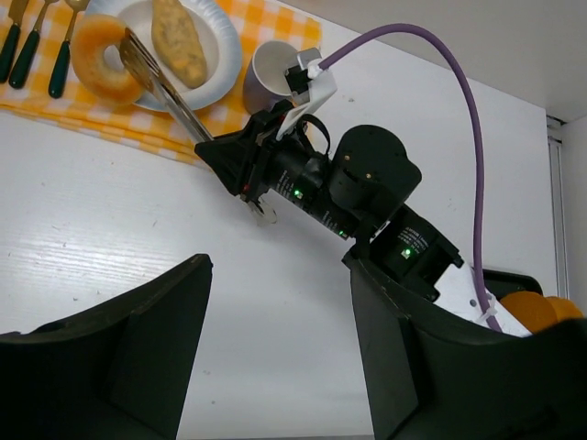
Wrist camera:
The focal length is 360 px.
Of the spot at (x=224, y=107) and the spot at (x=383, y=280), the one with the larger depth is the spot at (x=224, y=107).
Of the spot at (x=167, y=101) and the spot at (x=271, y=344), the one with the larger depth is the spot at (x=271, y=344).
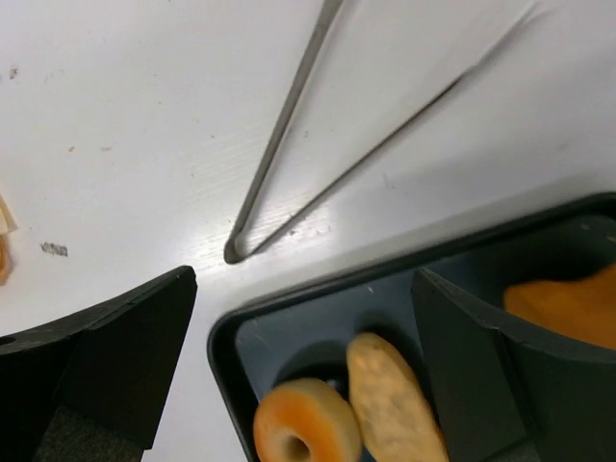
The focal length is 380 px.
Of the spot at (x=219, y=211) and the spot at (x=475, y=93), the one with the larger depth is the spot at (x=219, y=211).
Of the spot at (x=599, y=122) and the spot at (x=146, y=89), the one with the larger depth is the spot at (x=146, y=89).
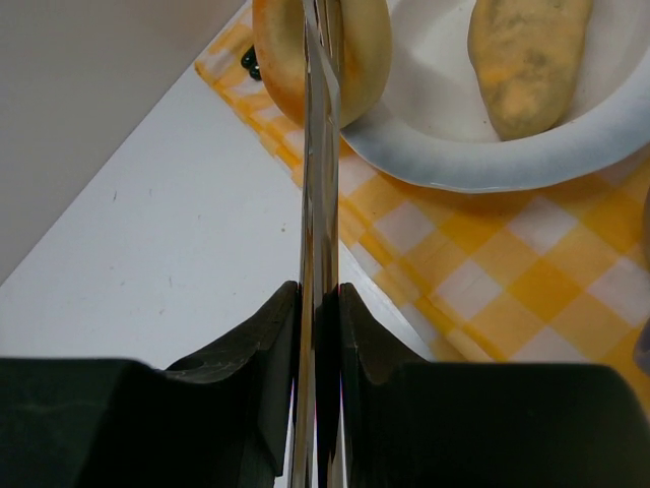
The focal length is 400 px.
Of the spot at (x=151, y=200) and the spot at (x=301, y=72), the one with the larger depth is the spot at (x=151, y=200).
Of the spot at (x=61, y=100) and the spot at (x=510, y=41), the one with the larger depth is the spot at (x=61, y=100).
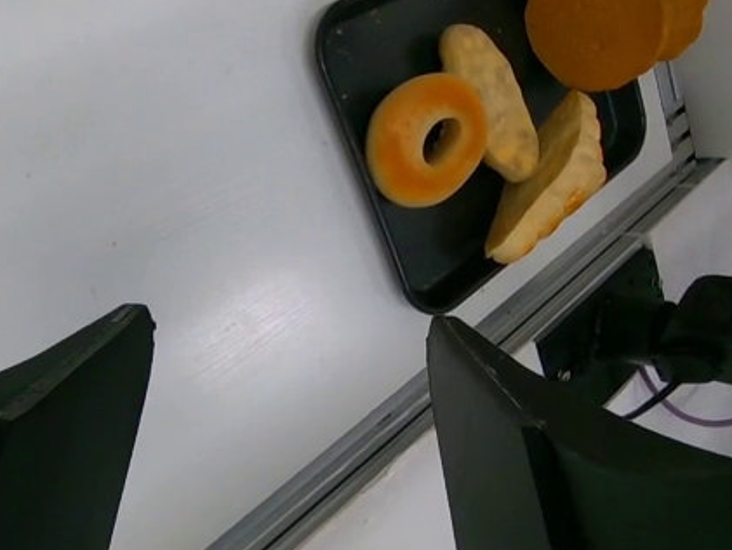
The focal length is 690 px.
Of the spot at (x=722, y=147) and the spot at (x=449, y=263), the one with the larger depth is the spot at (x=722, y=147).
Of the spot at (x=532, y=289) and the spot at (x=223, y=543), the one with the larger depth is the spot at (x=532, y=289).
